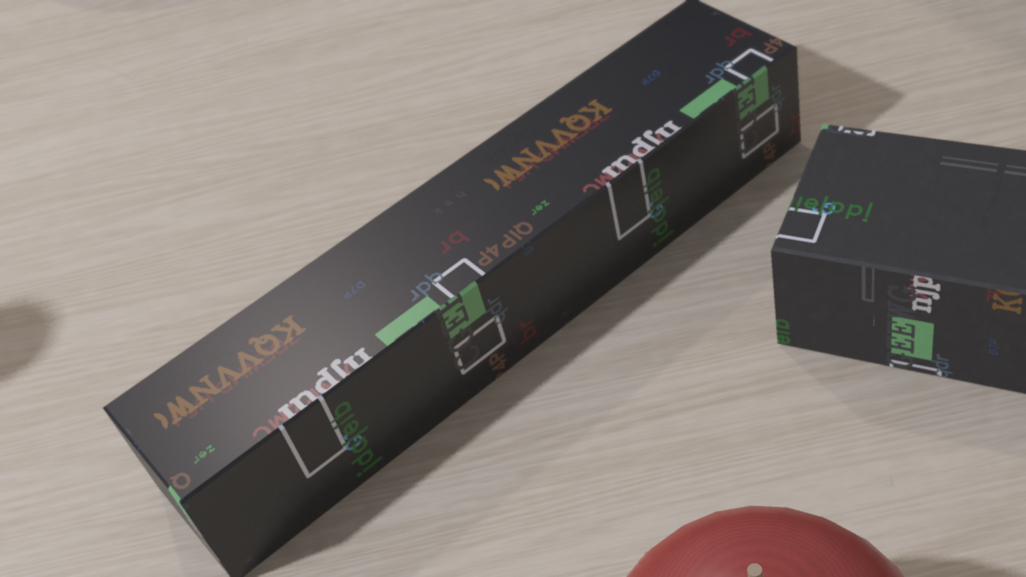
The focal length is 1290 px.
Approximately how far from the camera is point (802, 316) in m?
0.328

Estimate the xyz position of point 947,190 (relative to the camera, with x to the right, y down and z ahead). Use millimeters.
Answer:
(106, -24, 315)

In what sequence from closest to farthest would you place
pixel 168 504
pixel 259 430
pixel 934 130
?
pixel 259 430, pixel 168 504, pixel 934 130

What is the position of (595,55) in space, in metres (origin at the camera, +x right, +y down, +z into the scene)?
(0.028, -0.080, 0.440)

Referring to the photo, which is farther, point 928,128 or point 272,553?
point 928,128

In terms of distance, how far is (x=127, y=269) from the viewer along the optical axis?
41.2 centimetres

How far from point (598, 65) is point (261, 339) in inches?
5.03

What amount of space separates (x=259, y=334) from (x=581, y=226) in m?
0.088

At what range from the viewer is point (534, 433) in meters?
0.337

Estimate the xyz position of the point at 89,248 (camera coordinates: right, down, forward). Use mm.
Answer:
(-139, -13, 423)

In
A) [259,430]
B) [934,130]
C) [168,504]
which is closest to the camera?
[259,430]

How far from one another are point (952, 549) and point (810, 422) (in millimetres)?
47

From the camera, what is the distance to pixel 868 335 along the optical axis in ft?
1.058

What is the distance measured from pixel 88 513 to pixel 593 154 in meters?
0.168

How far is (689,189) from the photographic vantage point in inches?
14.38

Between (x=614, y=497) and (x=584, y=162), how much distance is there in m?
0.091

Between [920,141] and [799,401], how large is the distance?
0.073 metres

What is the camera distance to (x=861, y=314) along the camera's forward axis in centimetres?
31.8

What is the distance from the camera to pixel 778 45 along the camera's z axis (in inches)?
14.39

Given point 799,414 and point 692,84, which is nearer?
point 799,414

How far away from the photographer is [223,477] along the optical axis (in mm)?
301

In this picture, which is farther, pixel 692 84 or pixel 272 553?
pixel 692 84

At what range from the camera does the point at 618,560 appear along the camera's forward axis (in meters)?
0.306
